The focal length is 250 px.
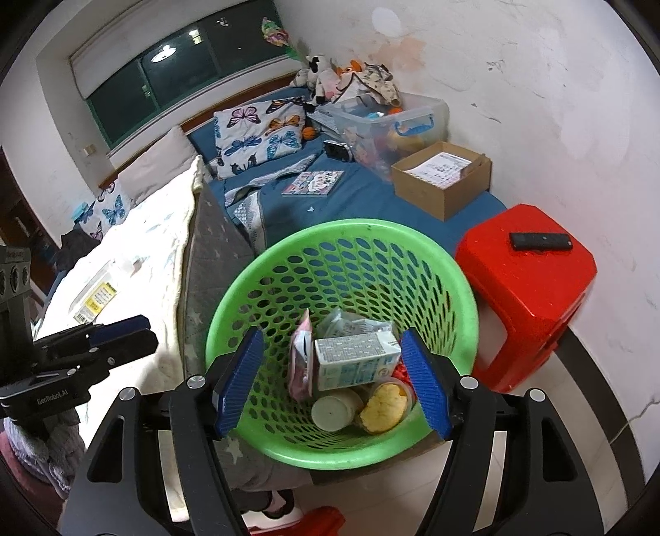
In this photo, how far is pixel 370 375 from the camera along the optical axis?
0.314 m

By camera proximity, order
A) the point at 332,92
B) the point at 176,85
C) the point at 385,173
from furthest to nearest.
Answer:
the point at 176,85, the point at 332,92, the point at 385,173

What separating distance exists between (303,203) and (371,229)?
634mm

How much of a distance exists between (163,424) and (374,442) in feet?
0.488

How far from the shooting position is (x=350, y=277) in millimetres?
365

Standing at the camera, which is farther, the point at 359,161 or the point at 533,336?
the point at 359,161

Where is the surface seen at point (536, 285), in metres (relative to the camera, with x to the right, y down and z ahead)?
(0.371, 0.036, 0.352)

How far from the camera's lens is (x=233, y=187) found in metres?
1.241

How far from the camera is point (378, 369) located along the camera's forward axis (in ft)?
1.016

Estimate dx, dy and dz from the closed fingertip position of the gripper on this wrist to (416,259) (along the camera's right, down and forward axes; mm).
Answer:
(93, -44, 144)

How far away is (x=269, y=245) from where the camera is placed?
2.620 ft

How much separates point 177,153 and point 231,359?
169.2cm

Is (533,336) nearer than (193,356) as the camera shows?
No

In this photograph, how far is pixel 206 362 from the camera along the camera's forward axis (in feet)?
0.735

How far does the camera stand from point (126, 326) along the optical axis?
152 mm

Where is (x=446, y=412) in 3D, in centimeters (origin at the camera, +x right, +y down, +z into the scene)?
(3.7, 4.7, 6.6)

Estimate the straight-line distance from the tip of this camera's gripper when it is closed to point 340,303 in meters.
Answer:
0.273

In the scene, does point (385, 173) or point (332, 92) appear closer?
point (385, 173)

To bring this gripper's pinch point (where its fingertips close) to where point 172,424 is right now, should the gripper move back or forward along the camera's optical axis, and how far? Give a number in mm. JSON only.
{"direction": "back", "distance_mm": 77}

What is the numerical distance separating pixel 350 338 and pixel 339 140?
106.5 cm

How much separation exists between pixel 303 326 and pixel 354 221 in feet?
0.480

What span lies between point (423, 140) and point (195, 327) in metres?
0.823

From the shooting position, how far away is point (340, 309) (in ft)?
1.217

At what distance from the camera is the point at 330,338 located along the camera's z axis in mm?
320

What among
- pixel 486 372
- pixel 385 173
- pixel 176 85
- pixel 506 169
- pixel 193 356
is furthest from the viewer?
pixel 176 85

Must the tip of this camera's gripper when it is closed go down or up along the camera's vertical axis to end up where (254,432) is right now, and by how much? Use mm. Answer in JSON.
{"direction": "down", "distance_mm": 99}

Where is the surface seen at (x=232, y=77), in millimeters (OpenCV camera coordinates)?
(-892, -1684, 1675)
